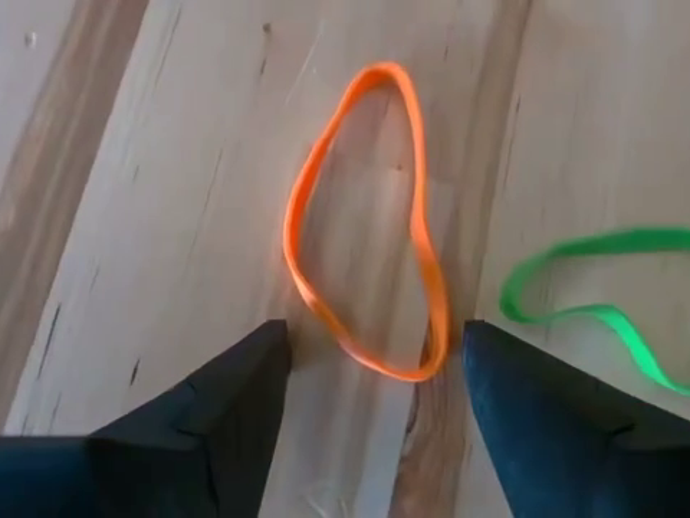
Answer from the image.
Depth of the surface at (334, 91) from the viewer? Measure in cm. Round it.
11

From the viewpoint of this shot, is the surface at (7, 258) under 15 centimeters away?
Yes

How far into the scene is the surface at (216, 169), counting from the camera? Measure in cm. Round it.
11

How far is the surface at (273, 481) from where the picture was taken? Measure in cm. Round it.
10

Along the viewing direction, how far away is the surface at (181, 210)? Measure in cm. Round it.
10

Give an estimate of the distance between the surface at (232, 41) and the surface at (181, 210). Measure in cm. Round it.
4

